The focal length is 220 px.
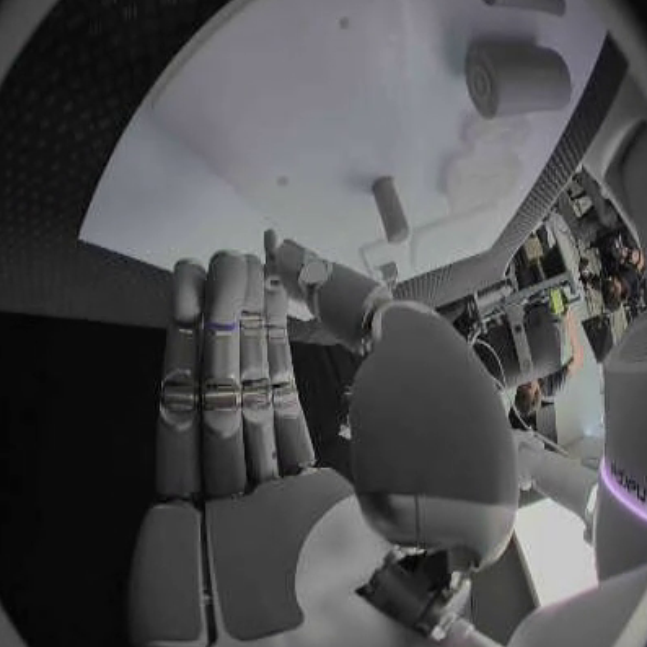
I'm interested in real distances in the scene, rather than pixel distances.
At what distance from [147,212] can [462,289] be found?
0.697 metres

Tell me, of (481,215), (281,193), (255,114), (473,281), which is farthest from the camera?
(473,281)

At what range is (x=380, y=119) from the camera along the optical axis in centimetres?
10.7

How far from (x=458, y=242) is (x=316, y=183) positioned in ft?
0.798

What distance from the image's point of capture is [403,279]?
371 millimetres

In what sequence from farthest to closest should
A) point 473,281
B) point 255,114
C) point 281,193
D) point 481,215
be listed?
point 473,281 → point 481,215 → point 281,193 → point 255,114

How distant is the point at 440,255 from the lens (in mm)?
311

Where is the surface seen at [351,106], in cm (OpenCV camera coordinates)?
(1.5, -9.4, 9.7)

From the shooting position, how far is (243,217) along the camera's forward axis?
0.504 ft

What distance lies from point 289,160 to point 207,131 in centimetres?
5.0

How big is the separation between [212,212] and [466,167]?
0.208 metres

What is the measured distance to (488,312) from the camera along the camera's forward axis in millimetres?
1058

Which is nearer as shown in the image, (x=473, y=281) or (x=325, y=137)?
(x=325, y=137)

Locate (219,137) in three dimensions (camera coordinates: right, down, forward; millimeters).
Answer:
(-53, -78, 91)

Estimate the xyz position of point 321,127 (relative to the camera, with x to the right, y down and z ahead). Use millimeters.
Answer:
(0, -88, 105)

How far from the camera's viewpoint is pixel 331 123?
0.103 meters

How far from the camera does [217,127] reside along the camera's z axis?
8.6cm

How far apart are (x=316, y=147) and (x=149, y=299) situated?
23.0 cm

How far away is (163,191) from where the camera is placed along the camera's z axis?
107 mm

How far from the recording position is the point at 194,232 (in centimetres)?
15.0

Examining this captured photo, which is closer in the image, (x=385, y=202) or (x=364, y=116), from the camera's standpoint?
(x=364, y=116)

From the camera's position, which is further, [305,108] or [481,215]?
[481,215]

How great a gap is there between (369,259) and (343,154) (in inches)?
6.13
